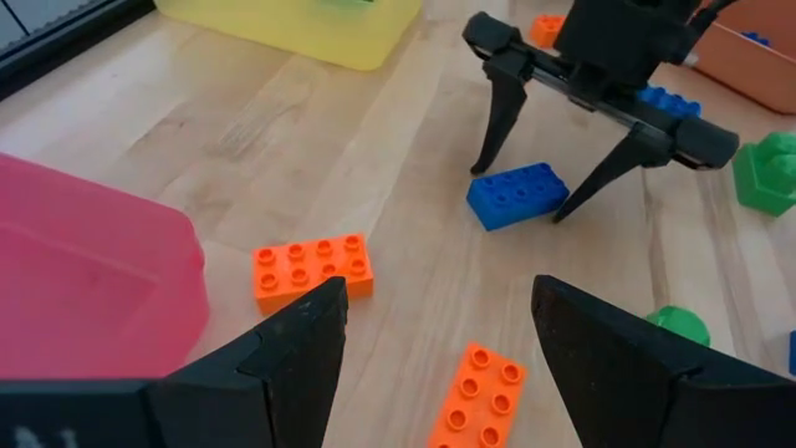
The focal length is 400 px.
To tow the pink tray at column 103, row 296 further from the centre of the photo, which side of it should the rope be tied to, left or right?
left
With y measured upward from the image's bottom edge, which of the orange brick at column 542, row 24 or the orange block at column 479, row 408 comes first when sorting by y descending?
the orange brick
